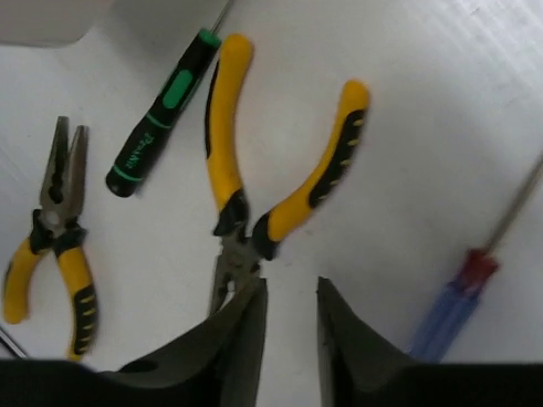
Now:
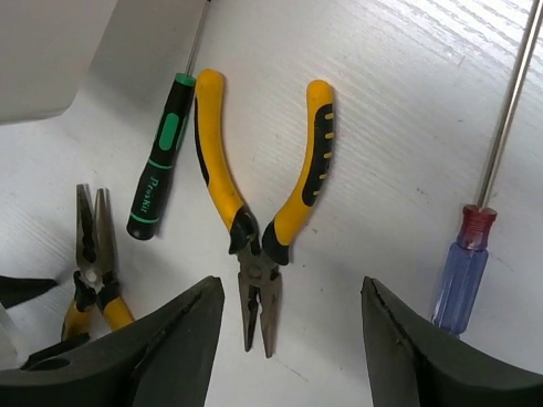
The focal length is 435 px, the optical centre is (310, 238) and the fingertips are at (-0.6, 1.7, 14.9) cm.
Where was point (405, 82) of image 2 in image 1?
[446, 108]
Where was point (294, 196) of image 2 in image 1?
[298, 194]
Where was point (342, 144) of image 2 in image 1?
[364, 153]
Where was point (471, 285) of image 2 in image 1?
[453, 329]
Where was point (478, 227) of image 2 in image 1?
[477, 274]
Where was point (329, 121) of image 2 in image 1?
[356, 127]
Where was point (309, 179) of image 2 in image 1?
[319, 182]
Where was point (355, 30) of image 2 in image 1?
[410, 39]
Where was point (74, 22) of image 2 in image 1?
out of view
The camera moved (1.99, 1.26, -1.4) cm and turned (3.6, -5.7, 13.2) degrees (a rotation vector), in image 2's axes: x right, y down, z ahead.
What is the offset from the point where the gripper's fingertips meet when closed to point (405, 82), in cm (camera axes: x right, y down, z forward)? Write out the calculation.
Match in image 1: (446, 108)
Lens distortion: small
Corrected for the turn = (446, 108) rotated by (-3.6, 5.7, -13.2) degrees = (460, 101)
Parallax in x = 460 - 405 = 55 px
Pixels from centre = 460 - 310 = 150 px
Depth = (focal length · move right - pixels from centre · move ahead) / parallax = (435 · 1.99 - 150 · (-1.4)) / 55 = (865.65 - (-210)) / 55 = 1075.65 / 55 = 19.6 cm
Right of the camera = (x - centre x) · depth / focal length = (405 - 310) · 19.6 / 435 = 4.3 cm
Down from the camera = (y - centre y) · depth / focal length = (82 - 238) · 19.6 / 435 = -7.0 cm
From the fingertips = (right, down, depth) - fingertips = (4.3, -7.0, 19.6) - (-0.6, 1.7, 14.9) = (4.9, -8.7, 4.7) cm
Between the fingers? no
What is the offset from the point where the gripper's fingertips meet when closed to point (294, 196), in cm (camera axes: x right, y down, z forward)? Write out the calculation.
Match in image 1: (298, 194)
Lens distortion: small
Corrected for the turn = (298, 194) rotated by (-3.6, 5.7, -13.2) degrees = (334, 220)
Parallax in x = 334 - 294 = 40 px
Pixels from centre = 334 - 310 = 24 px
Depth = (focal length · move right - pixels from centre · move ahead) / parallax = (435 · 1.99 - 24 · (-1.4)) / 40 = (865.65 - (-33.6)) / 40 = 899.25 / 40 = 22.5 cm
Right of the camera = (x - centre x) · depth / focal length = (294 - 310) · 22.5 / 435 = -0.8 cm
Down from the camera = (y - centre y) · depth / focal length = (196 - 238) · 22.5 / 435 = -2.2 cm
From the fingertips = (right, down, depth) - fingertips = (-0.8, -2.2, 22.5) - (-0.6, 1.7, 14.9) = (-0.2, -3.9, 7.6) cm
Between the fingers? no
